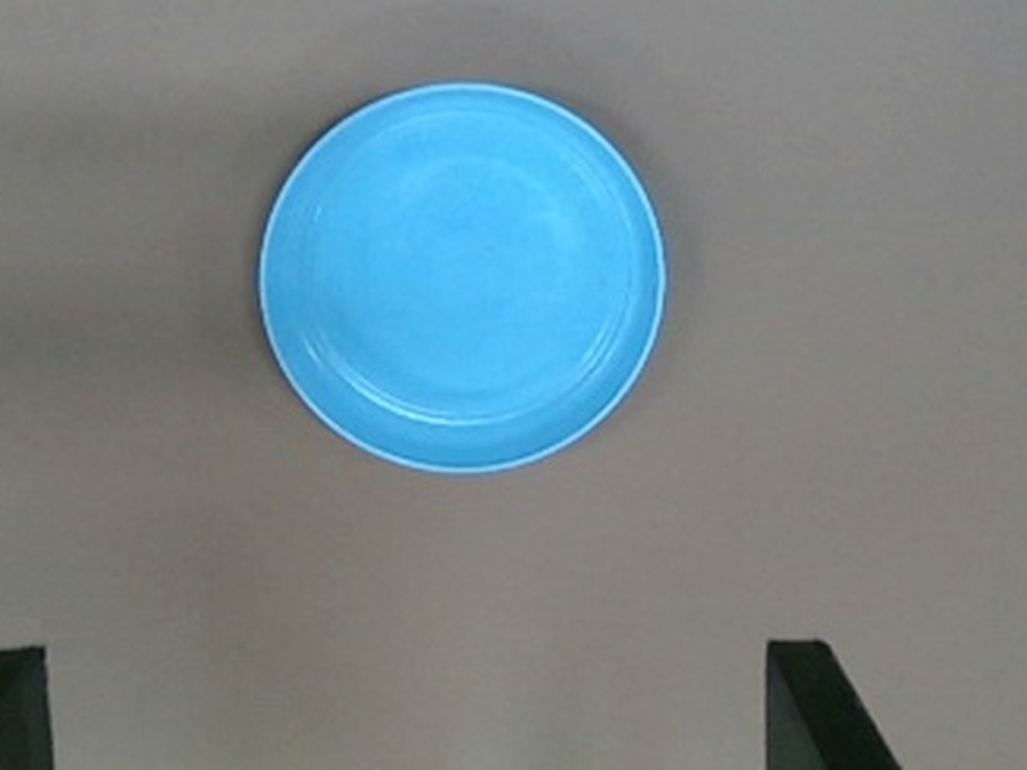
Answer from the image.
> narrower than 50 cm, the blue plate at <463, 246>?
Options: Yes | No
Yes
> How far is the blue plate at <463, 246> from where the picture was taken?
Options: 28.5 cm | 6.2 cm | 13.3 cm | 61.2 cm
61.2 cm
